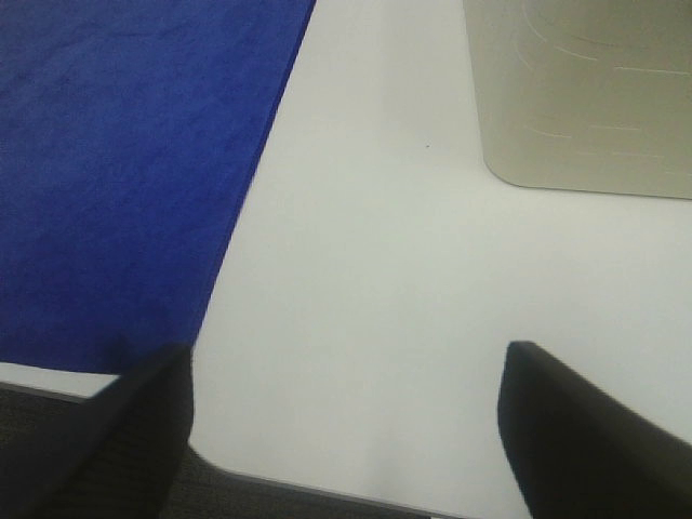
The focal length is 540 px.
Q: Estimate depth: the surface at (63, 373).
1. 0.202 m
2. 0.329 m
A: 2.
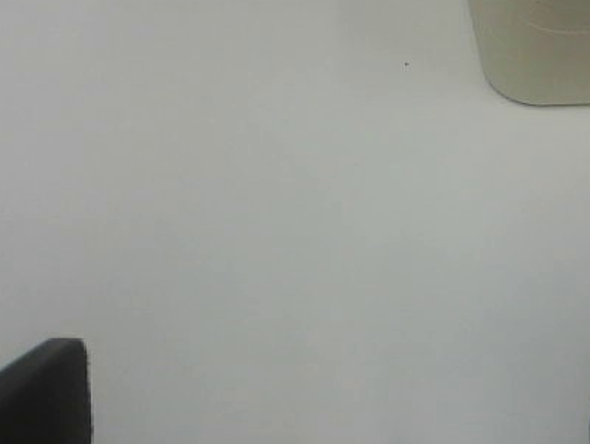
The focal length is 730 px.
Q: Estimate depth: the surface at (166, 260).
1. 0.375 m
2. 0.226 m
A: 1.
